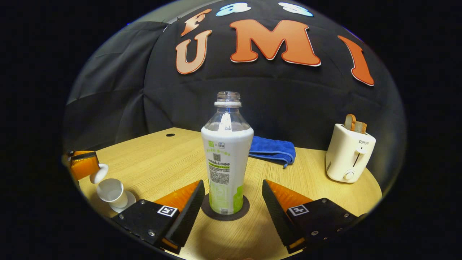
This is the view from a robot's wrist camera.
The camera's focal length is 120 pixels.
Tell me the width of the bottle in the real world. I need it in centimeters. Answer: 4.5
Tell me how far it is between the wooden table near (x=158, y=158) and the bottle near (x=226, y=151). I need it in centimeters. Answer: 33.1
